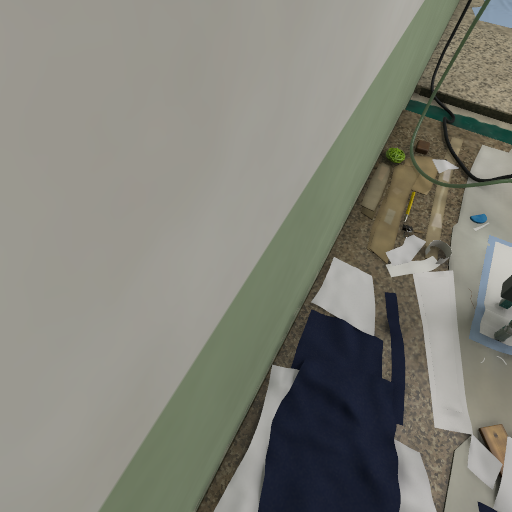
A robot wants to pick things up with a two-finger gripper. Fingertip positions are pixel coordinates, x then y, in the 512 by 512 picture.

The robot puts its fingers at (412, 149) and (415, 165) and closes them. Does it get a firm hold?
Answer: No

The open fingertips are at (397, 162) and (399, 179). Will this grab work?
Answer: No

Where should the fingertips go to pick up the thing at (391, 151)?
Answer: [[381, 159], [406, 157]]

